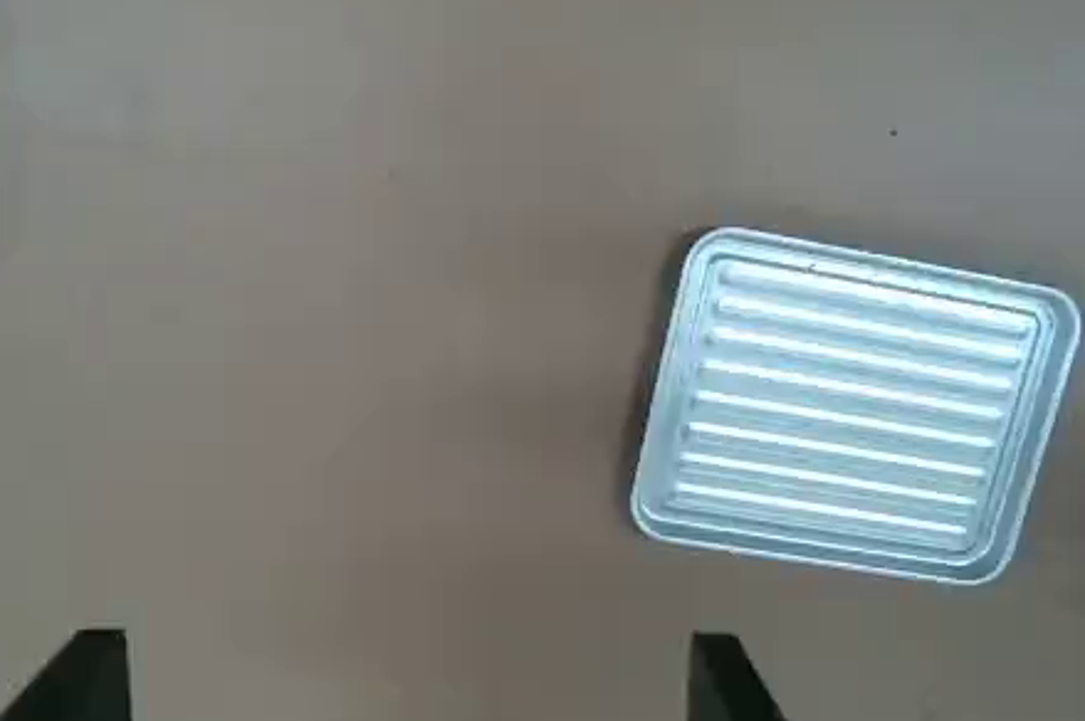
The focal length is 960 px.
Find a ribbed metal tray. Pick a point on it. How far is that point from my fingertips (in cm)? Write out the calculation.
Where the fingertips would meet: at (415, 648), depth ~ 15.6 cm
Ribbed metal tray: at (853, 403), depth ~ 59.9 cm
Forward = object depth - fingertip depth = 59.9 - 15.6 = 44.3 cm
Right of the fingertips ~ 25.1 cm
Down from the fingertips ~ -0.9 cm
Distance = sqrt(forward**2 + right**2 + down**2) = sqrt(44.3**2 + 25.1**2 + (-0.9)**2) = 50.9 cm
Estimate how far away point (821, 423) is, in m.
0.601
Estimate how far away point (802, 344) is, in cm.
58.3
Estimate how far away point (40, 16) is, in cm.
52.5
